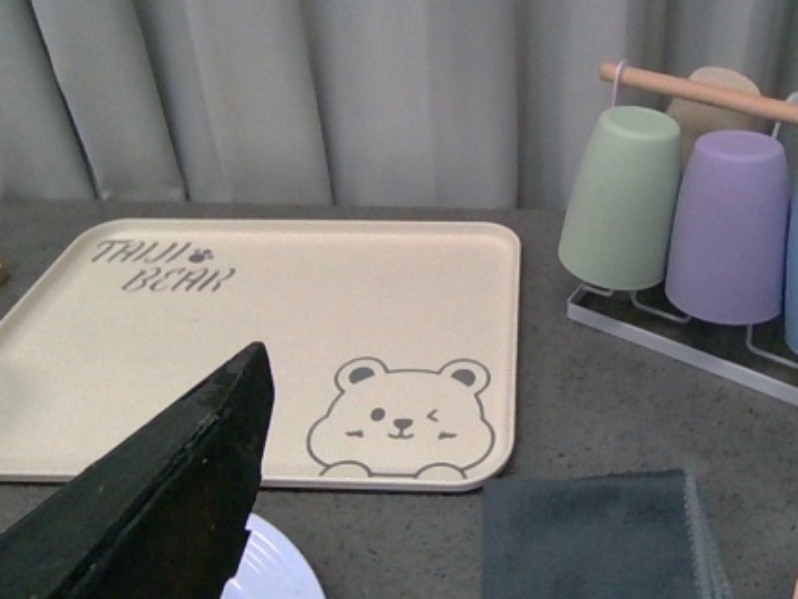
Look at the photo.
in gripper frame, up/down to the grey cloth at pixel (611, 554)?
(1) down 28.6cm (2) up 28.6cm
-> 1
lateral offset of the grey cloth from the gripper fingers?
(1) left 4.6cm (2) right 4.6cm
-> 2
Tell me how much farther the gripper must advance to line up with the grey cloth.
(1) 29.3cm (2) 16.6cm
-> 2
